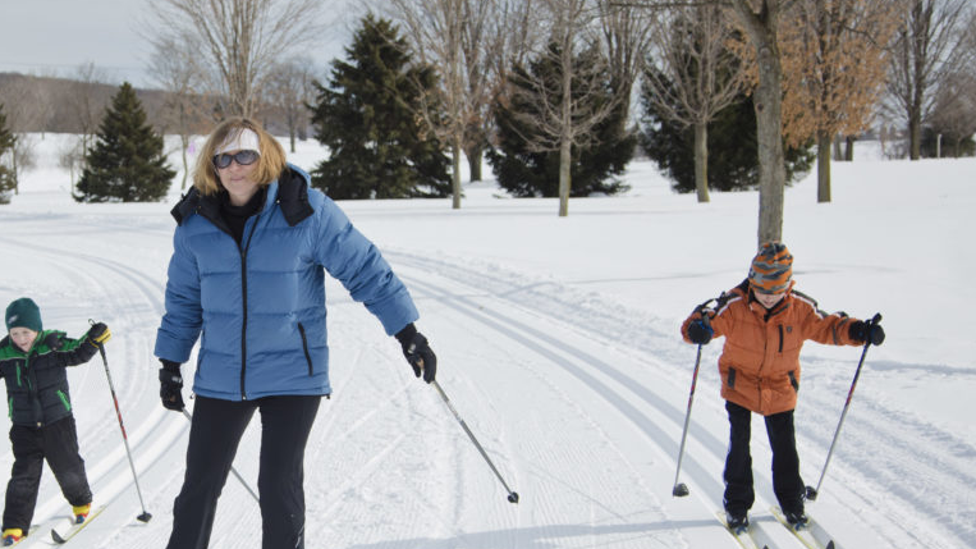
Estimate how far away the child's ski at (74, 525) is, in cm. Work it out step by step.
Edges: (52, 542), (106, 504)
True span: about 35.2 cm
Span in pixels = sqrt((106 - 52)^2 + (542 - 504)^2) = 66 px
Focal length: about 790 px
Depth = focal length * true span / span in pixels = 790 * 35.2 / 66 = 421.3 cm
